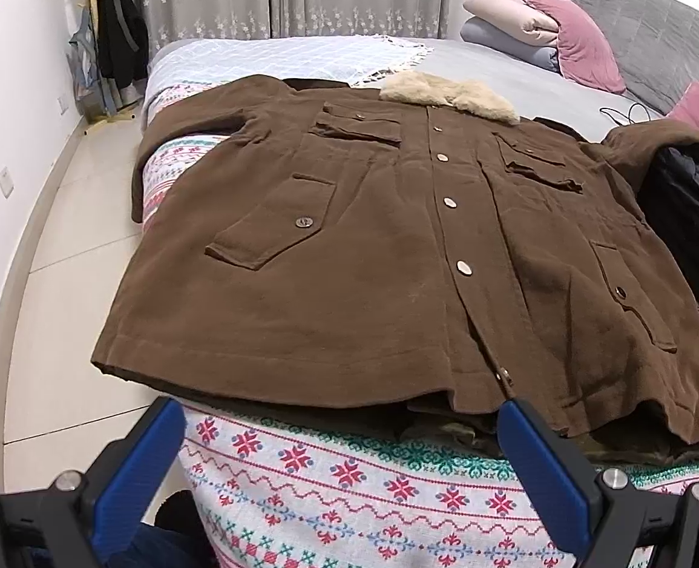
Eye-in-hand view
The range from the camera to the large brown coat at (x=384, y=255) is 23.3cm.
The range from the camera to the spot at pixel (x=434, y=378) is 16.6cm.
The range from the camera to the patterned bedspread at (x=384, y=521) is 14.8cm.
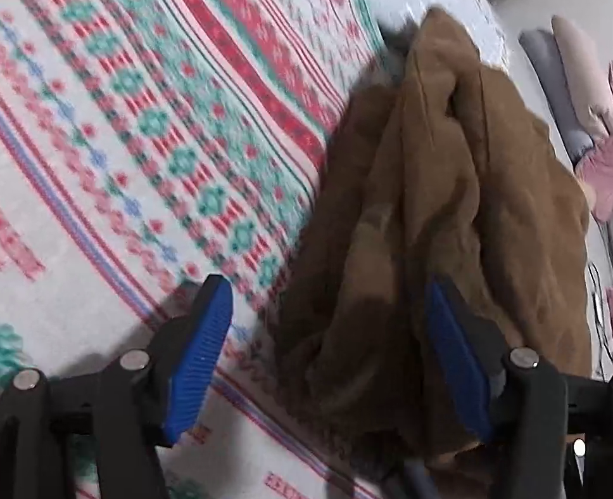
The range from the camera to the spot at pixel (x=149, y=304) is 11.3cm.
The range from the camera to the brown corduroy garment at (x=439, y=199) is 14.6cm.
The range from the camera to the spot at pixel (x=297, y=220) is 17.1cm.
